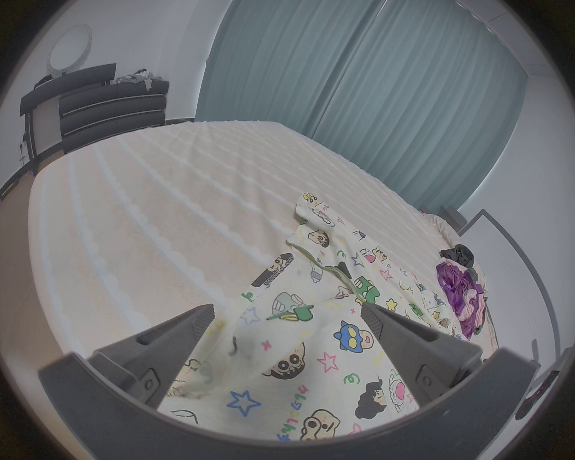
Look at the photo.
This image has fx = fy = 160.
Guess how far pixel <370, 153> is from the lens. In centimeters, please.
About 121.7 centimeters.
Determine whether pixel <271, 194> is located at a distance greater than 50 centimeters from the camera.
Nope.
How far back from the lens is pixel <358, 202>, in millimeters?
About 508 millimeters.
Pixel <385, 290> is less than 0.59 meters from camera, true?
Yep.
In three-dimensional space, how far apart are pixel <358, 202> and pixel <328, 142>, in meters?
About 1.086 meters.
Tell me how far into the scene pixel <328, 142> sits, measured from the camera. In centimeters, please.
About 130.9 centimeters.
